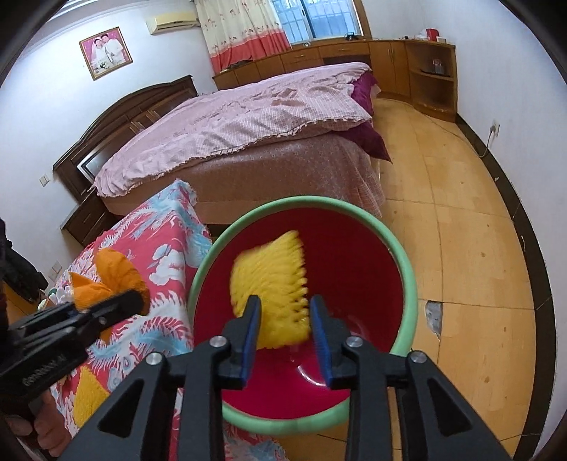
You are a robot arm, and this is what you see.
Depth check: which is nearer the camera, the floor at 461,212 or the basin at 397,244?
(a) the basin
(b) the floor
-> a
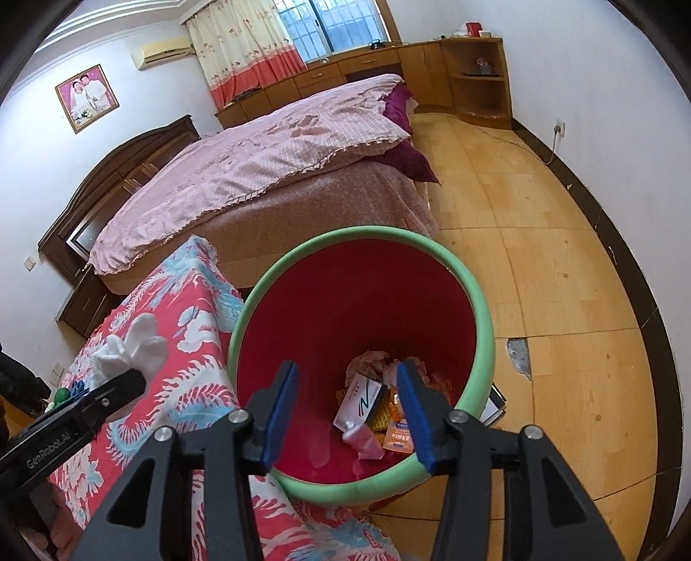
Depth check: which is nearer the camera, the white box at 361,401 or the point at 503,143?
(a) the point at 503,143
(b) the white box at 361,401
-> b
